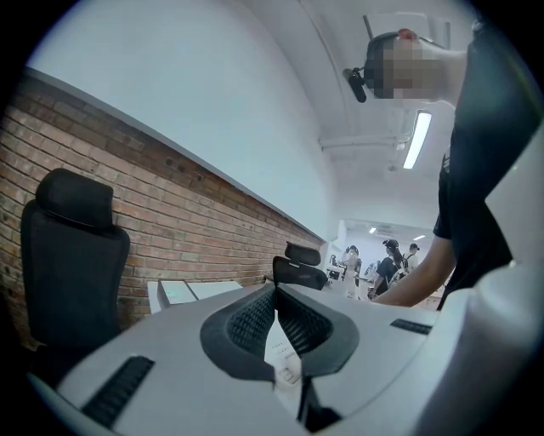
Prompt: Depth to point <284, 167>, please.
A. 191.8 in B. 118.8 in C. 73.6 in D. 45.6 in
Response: D. 45.6 in

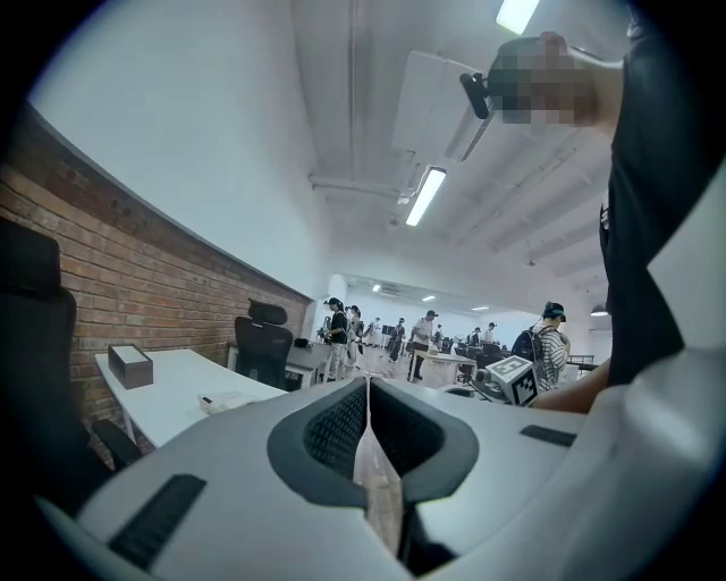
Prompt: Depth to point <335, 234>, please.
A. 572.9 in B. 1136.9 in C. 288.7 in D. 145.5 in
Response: D. 145.5 in

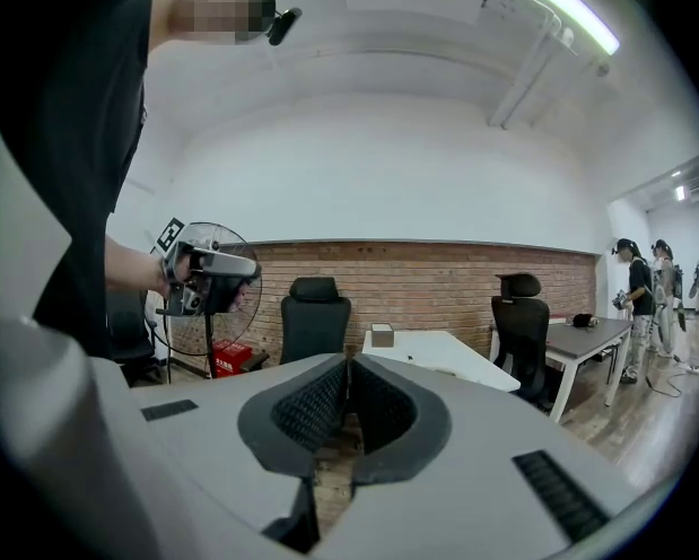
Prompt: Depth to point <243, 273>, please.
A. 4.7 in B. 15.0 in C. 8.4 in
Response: C. 8.4 in

